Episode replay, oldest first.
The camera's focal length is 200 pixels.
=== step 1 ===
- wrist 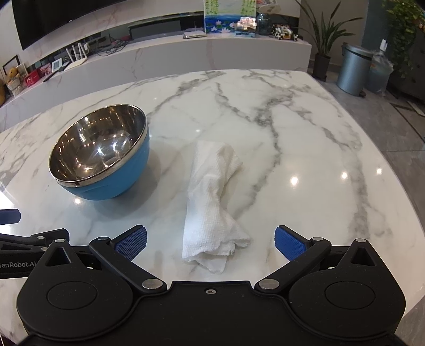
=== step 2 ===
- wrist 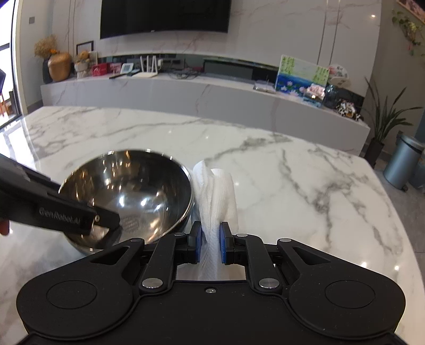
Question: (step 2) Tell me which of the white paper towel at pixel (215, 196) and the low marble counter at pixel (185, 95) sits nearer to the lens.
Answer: The white paper towel

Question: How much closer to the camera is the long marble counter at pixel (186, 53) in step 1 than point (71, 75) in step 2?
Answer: 52.8 centimeters

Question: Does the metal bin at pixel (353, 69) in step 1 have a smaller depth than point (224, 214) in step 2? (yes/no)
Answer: No

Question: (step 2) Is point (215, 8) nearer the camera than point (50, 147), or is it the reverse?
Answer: Point (50, 147)

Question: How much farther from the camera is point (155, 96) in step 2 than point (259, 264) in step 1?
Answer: 122.7 centimeters

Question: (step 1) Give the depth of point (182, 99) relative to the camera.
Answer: Roughly 36.3 centimeters

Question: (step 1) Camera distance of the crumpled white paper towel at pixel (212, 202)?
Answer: Roughly 18.7 centimeters

